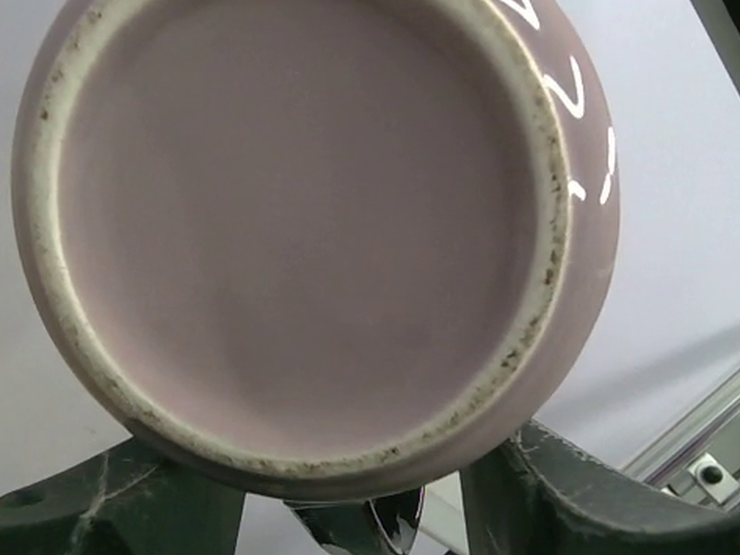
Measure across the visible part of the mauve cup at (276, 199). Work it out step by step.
True size: about 7.9 cm
Opposite edges: (13, 199), (616, 199)
Size in pixels = 616 - 13 = 603 px
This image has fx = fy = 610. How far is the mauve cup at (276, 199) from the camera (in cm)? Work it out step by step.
Distance from the camera = focal length * true size / size in pixels = 610 * 7.9 / 603 = 8.0 cm
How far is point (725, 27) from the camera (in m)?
2.264
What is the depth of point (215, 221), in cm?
7.9
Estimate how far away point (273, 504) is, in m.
0.725
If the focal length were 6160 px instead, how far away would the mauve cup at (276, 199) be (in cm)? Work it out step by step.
Distance from the camera = focal length * true size / size in pixels = 6160 * 7.9 / 603 = 80.7 cm
